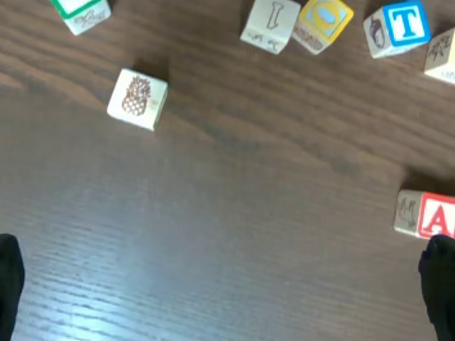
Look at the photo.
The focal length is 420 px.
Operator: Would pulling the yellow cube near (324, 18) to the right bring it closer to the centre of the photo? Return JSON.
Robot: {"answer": "no"}
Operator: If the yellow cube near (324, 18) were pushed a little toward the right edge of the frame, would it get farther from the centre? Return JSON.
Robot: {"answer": "yes"}
